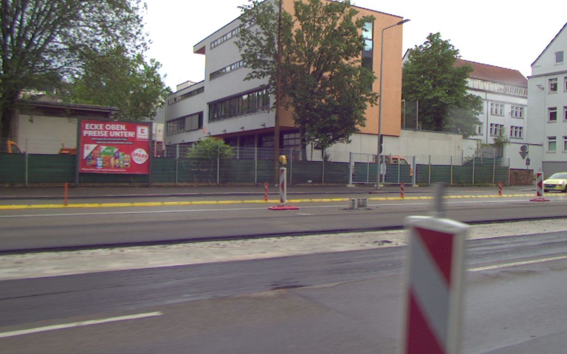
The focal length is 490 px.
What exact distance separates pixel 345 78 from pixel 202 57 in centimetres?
2257

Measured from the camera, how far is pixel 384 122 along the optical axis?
138ft

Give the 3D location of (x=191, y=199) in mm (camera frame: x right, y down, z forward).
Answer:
(-3237, 780, 17076)

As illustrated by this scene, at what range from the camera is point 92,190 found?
22142 mm

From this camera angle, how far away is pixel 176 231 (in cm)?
945

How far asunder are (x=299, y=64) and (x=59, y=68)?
53.9ft

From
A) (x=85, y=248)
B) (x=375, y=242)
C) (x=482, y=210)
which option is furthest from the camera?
(x=482, y=210)

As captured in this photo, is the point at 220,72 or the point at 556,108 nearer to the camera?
the point at 220,72

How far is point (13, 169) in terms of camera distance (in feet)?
75.6

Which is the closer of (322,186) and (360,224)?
(360,224)

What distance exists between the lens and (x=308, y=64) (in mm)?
38171

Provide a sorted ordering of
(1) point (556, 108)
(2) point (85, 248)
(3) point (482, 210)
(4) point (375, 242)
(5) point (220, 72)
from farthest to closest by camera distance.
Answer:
(1) point (556, 108)
(5) point (220, 72)
(3) point (482, 210)
(4) point (375, 242)
(2) point (85, 248)

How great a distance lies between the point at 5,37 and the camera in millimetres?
24211

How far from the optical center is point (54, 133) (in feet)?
111

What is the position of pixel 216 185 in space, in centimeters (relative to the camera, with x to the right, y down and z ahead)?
(-370, 43, 2665)

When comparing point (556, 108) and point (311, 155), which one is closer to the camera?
point (311, 155)

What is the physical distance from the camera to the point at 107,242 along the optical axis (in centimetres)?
835

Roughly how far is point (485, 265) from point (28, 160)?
22256 millimetres

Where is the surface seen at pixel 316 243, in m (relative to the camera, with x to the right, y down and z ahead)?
(0.61, 1.19, 9.02)

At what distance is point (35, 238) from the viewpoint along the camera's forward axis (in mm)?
8373

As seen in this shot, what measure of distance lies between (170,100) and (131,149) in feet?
143

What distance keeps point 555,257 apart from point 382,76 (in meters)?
35.3

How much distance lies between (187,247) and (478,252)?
507cm
